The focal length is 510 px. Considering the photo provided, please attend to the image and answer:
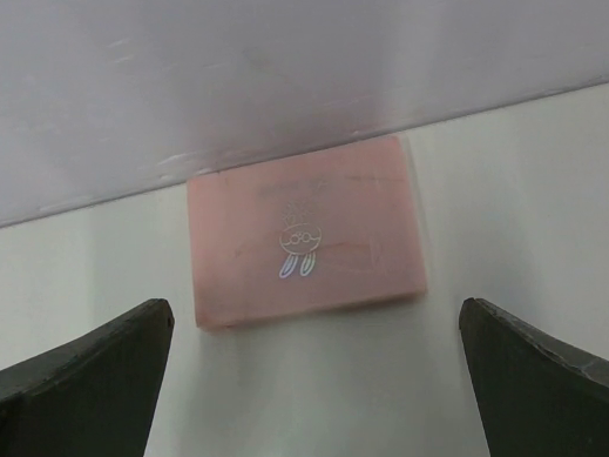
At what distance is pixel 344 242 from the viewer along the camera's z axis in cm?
15.2

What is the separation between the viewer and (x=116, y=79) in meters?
0.131

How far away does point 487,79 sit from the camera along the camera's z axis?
0.149 meters

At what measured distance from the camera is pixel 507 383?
11.1 cm

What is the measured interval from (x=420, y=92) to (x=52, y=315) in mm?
141

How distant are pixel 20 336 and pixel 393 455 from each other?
0.428 feet

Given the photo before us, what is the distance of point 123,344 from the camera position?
0.373 ft

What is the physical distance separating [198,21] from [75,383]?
0.265ft

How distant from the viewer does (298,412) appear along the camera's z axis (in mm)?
148

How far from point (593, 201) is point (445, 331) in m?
0.059

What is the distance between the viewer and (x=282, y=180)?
0.162m

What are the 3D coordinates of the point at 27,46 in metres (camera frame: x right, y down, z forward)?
(-0.062, -0.041, 0.117)

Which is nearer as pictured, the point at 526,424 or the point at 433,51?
the point at 526,424

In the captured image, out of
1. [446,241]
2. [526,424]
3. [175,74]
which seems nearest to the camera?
[526,424]

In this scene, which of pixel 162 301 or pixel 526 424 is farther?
pixel 162 301

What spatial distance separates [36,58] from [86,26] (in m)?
0.016

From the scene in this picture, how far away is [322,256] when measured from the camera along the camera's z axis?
6.01 inches

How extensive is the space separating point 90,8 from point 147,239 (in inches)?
3.18

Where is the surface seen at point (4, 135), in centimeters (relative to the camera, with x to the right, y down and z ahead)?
(-8.4, -2.6, 14.5)

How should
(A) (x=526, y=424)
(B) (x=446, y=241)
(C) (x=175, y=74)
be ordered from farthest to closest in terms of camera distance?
(B) (x=446, y=241)
(C) (x=175, y=74)
(A) (x=526, y=424)

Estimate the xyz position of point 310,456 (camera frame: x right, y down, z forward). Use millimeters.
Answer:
(2, 66, 144)

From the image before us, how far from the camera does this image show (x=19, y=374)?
0.293ft

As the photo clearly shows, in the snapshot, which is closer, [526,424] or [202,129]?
[526,424]
